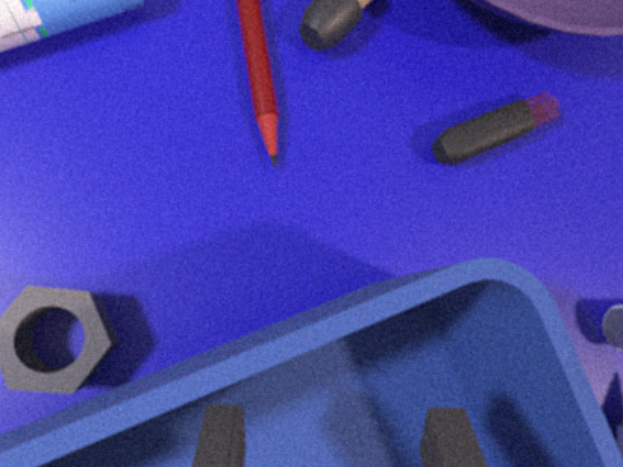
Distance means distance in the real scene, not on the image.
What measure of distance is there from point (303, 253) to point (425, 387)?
6.9 centimetres

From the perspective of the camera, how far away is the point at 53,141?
0.575 feet

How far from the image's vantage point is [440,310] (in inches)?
7.17

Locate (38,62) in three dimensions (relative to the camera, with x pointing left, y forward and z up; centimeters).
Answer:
(10.2, 17.9, 6.3)

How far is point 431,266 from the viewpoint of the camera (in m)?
0.199

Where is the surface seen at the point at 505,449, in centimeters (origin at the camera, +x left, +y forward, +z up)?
(-6.8, 17.3, -7.7)

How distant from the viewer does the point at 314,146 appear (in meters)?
0.197

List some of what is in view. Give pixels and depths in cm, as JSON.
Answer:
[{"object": "pen", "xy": [250, 17], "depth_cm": 19.1}, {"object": "plug", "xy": [493, 129], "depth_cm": 19.9}, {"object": "nut", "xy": [21, 351], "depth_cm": 15.1}]

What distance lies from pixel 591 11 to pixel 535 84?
0.036 meters

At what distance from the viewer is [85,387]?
163 millimetres

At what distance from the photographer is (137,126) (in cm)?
18.3

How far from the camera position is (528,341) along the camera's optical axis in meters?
0.140

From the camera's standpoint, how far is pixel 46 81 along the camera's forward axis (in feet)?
0.586
